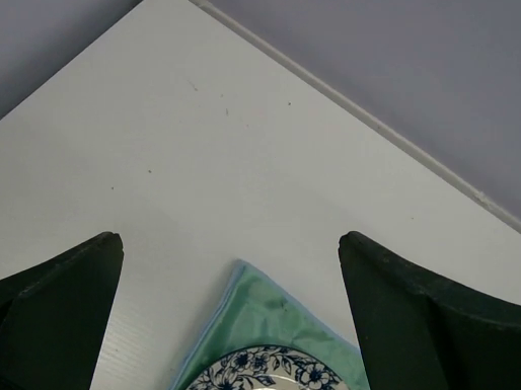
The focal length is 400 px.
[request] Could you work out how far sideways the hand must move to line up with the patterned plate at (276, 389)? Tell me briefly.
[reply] Roughly 3.5cm right for the patterned plate.
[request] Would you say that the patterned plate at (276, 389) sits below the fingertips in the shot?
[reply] Yes.
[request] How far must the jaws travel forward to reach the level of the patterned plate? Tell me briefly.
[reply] Close to 1.2cm.
